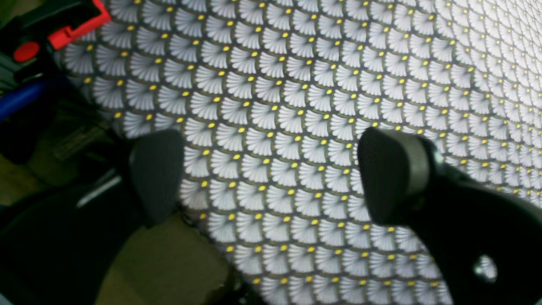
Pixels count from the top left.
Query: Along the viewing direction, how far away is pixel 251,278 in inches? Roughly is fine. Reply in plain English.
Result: 9 in, roughly.
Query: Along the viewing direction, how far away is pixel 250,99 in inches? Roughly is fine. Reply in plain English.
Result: 9 in, roughly.
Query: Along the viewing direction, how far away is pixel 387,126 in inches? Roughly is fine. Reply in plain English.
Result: 10 in, roughly.
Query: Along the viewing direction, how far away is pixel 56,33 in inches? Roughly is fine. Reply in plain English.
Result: 8 in, roughly.
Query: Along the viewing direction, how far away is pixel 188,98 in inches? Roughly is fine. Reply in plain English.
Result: 9 in, roughly.
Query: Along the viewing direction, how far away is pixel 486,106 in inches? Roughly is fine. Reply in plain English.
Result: 11 in, roughly.
